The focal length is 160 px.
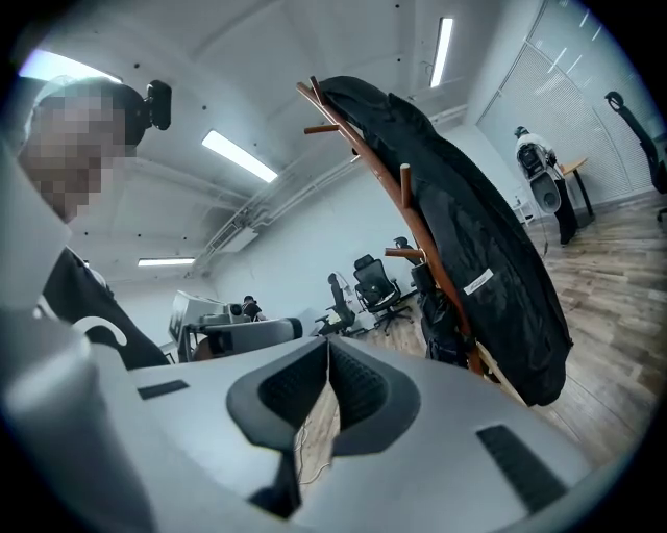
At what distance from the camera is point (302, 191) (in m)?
2.942

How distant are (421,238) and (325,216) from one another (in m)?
3.097

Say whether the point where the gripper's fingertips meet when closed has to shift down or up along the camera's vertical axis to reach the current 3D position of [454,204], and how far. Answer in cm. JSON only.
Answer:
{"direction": "up", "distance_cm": 15.4}

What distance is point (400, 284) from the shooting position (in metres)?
2.794

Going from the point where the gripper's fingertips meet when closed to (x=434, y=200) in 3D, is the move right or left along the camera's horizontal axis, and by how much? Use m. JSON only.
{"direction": "right", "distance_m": 0.189}

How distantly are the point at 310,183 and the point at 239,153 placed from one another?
1.627 m

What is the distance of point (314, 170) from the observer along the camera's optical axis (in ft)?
9.619

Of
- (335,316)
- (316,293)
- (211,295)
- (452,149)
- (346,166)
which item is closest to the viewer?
(452,149)

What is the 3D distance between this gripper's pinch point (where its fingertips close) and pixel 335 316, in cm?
239.2

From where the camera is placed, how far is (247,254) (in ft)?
12.610

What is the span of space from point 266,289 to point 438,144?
3.955 meters

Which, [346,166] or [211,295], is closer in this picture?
[346,166]

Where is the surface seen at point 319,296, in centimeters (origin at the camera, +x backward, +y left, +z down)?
(-324.0, 29.6, 67.9)

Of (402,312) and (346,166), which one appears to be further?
(346,166)

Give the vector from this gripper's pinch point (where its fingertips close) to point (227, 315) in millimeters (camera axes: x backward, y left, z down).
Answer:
(-77, 135, 17)

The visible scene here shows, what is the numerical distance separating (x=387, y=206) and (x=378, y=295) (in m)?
1.744

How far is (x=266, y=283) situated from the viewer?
3.626 metres

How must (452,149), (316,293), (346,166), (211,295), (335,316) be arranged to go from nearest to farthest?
(452,149) < (335,316) < (346,166) < (316,293) < (211,295)

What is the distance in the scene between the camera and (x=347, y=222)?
3.100 m

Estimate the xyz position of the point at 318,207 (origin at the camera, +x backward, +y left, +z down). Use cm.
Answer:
(-327.2, 32.7, -120.8)

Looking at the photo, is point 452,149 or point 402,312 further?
point 402,312

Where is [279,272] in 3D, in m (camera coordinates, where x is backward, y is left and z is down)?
(-3.526, 1.241, 0.197)

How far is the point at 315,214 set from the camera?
3.291 m

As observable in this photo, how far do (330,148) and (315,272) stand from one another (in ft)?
8.230

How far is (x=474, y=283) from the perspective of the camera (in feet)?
0.716

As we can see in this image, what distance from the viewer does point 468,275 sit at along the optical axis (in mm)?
226

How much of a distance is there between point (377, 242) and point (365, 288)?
1037mm
